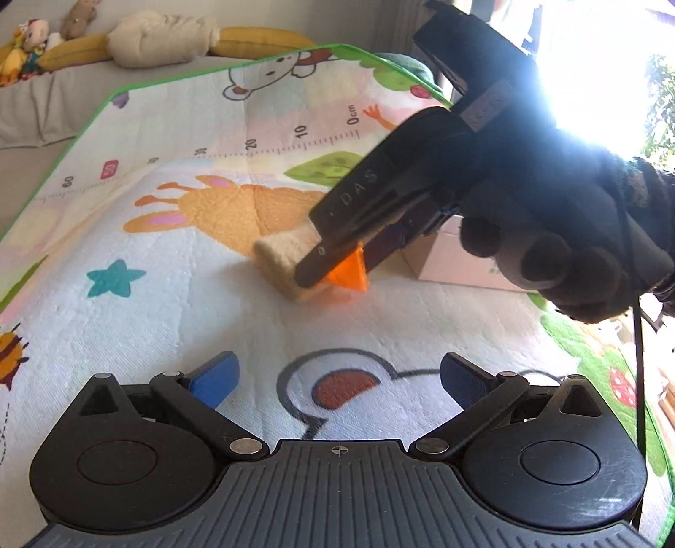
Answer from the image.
Relative to the camera, the printed play mat at (169, 295) sits at a depth of 7.3 inches.
Relative to the camera, the surface at (354, 87) sits at a depth of 21.7 inches.
Relative to the camera, the surface at (218, 394) sits at a depth of 4.4 inches.
